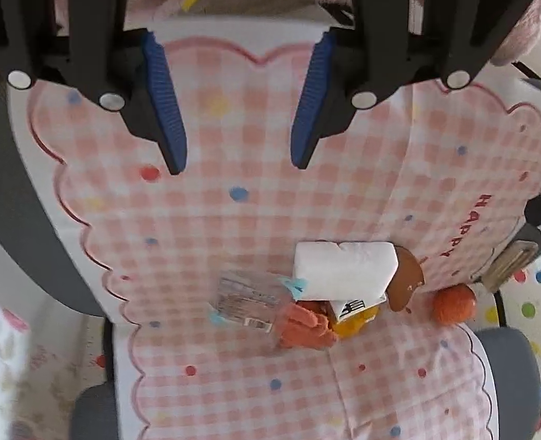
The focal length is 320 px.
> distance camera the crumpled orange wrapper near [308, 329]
about 0.346 m
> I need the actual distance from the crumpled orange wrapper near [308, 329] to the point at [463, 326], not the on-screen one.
about 0.339 m
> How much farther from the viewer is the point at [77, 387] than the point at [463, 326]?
about 0.091 m
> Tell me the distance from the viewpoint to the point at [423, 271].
about 0.389 m
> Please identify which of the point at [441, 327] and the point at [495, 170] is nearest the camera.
the point at [495, 170]
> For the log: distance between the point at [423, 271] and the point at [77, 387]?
about 0.743 m
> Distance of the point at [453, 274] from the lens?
about 0.433 m
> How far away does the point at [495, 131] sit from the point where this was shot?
about 0.234 m
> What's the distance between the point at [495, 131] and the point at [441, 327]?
about 0.365 m
